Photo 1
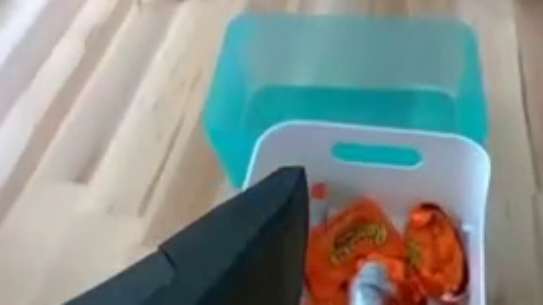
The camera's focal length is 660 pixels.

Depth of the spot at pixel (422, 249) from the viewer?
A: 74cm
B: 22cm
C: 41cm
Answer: C
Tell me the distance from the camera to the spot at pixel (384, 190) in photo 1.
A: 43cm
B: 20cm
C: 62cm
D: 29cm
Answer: A
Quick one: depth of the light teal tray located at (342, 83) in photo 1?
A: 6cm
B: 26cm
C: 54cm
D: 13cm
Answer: C
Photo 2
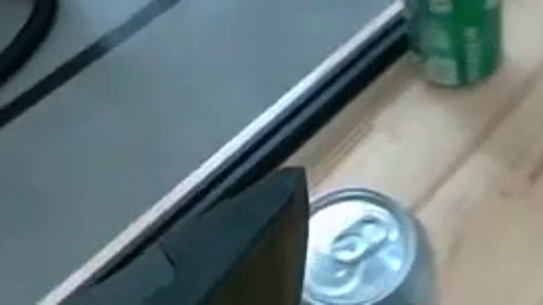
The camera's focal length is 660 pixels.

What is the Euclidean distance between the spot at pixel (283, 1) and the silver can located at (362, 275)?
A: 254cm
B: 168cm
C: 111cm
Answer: B
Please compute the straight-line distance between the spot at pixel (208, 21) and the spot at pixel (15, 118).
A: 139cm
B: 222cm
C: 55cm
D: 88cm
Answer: C
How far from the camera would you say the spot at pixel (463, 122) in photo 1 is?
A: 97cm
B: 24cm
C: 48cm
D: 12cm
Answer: C
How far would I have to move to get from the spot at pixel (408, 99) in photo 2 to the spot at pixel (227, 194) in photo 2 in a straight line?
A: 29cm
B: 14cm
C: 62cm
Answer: B
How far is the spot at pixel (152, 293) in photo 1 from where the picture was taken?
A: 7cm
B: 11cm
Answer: A
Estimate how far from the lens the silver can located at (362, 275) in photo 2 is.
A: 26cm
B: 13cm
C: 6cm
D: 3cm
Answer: A
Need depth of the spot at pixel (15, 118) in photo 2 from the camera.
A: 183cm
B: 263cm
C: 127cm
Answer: A
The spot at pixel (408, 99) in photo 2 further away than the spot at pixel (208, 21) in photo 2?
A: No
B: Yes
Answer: A
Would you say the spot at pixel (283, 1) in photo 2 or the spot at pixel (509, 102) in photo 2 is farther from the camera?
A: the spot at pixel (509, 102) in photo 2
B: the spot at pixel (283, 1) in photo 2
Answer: B
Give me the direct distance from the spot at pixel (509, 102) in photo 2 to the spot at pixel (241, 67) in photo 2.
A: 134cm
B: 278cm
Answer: A
